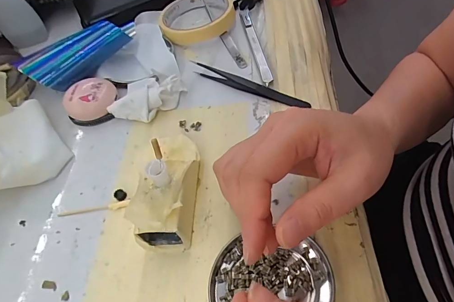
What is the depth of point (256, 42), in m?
0.350
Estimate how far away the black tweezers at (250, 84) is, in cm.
31.7
